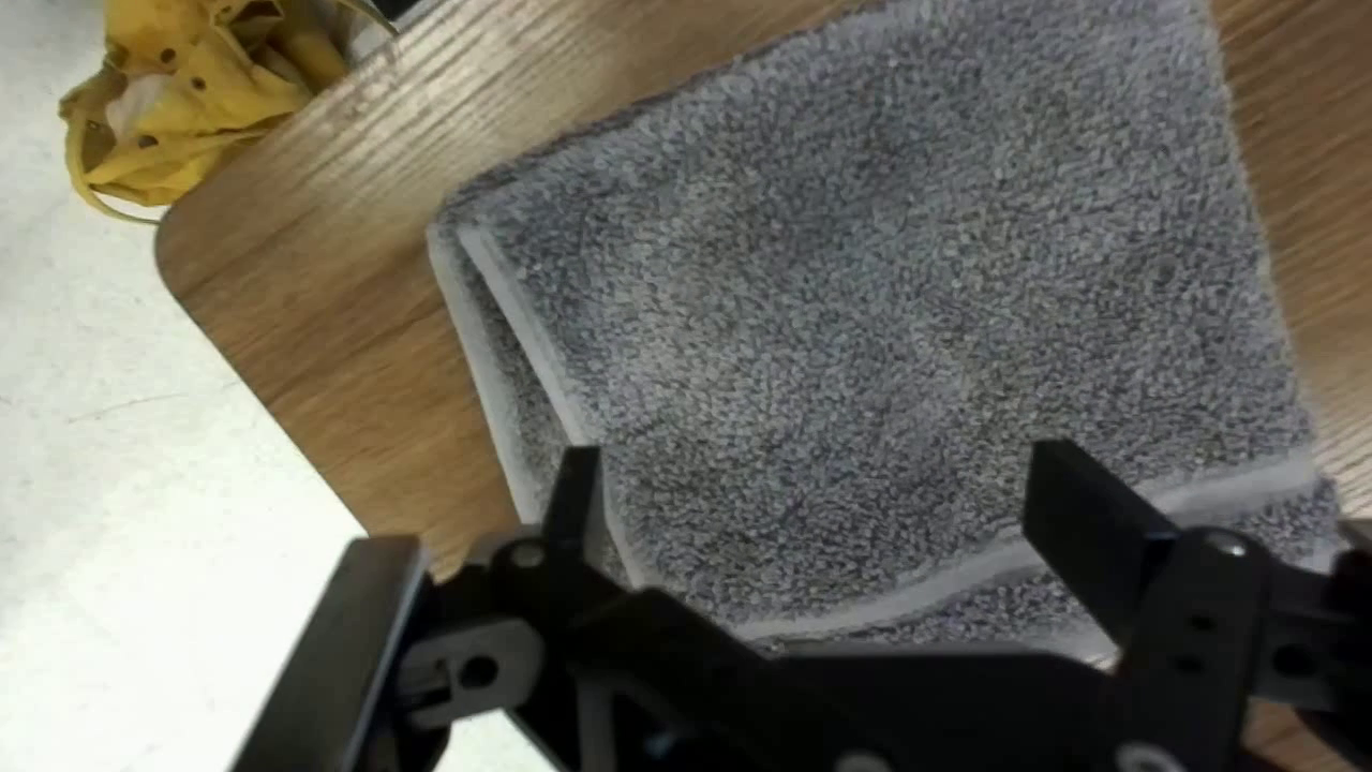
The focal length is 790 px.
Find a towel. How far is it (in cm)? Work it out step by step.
Position in the image: (888, 261)
Opposite edges: (499, 455), (1267, 254)
Span in pixels = sqrt((1267 - 499)**2 + (455 - 254)**2) = 794 px
Physical span ~ 18.0 cm
Distance = focal length * physical span / span in pixels = 790 * 18.0 / 794 = 17.9 cm
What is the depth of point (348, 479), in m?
0.22
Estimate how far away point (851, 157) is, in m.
0.17
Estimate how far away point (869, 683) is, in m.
0.09
